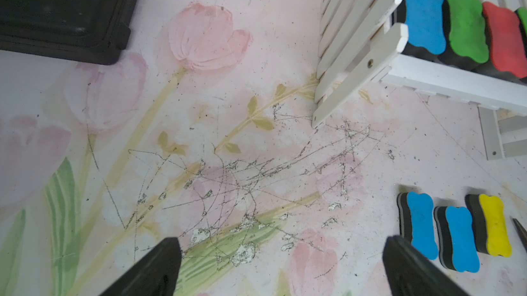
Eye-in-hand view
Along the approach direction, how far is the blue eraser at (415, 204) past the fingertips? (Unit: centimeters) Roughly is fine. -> 14 centimeters
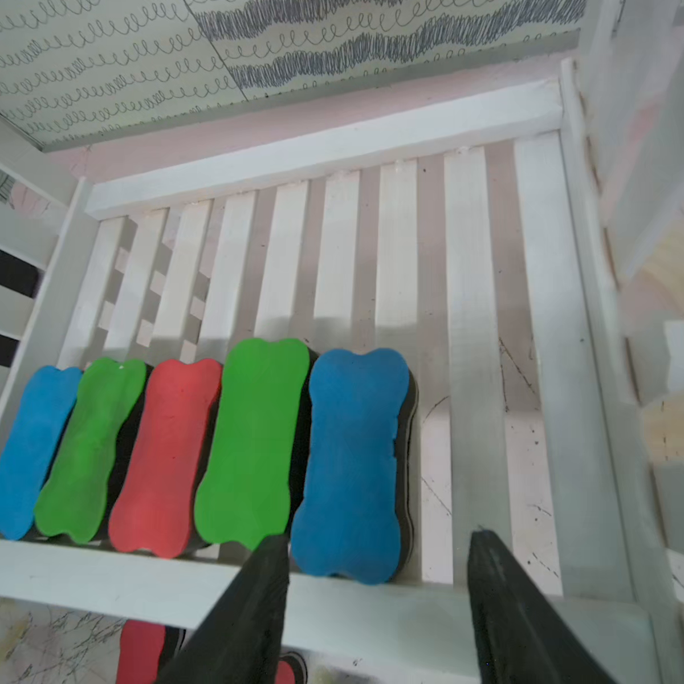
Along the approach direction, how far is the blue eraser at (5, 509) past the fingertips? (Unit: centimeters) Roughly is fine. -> 5 centimeters
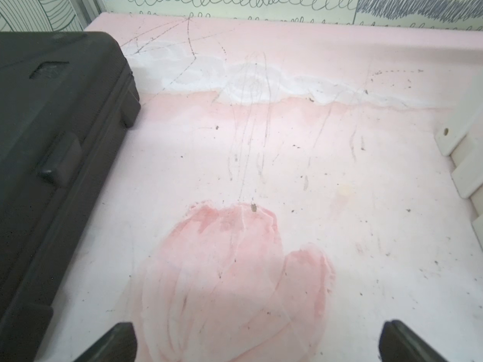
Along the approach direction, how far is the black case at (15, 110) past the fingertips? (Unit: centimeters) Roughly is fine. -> 9 centimeters
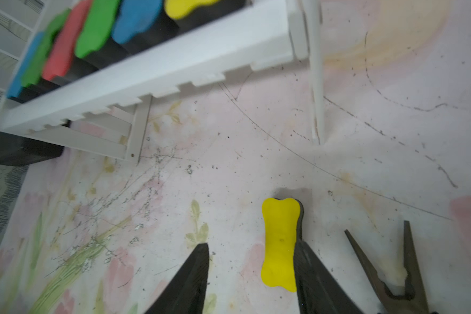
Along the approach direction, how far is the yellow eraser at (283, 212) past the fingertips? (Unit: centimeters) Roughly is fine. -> 6 centimeters
